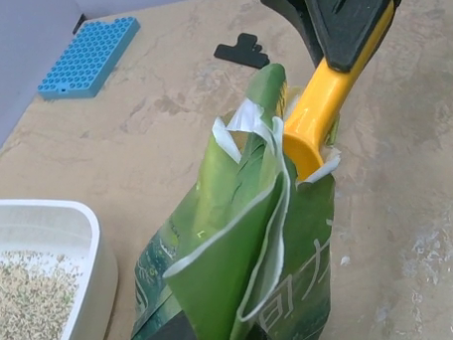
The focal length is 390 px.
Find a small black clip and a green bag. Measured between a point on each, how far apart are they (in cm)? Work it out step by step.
Small black clip: pixel (246, 53), depth ≈ 57.0 cm
Green bag: pixel (237, 259), depth ≈ 8.4 cm
Offset in the image plane ≈ 26.2 cm
Depth offset = 57.0 - 8.4 = 48.6 cm
Straight-line distance = √(offset in the image plane² + depth offset²) = √(26.2² + 48.6²) = 55.2 cm
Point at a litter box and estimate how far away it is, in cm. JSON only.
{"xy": [61, 230], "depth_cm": 45.0}
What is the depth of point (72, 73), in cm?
68.2
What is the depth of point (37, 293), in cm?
46.0
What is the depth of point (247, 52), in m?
0.569
